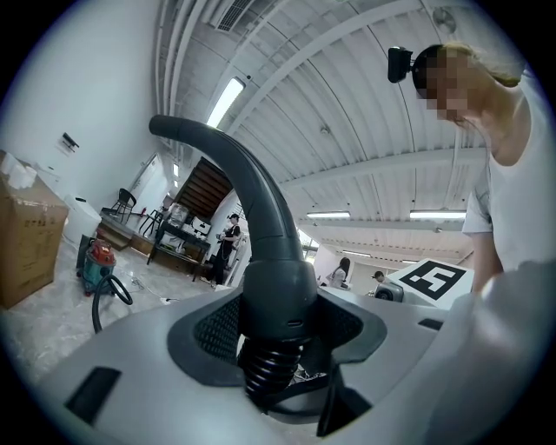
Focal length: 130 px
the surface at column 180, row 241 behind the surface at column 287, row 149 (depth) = 0.87 meters.
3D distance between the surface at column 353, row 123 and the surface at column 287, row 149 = 1.20 meters.
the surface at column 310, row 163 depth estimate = 2.33 meters.
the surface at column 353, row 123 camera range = 1.33 meters.
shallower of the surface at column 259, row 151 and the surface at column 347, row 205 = The surface at column 259, row 151.
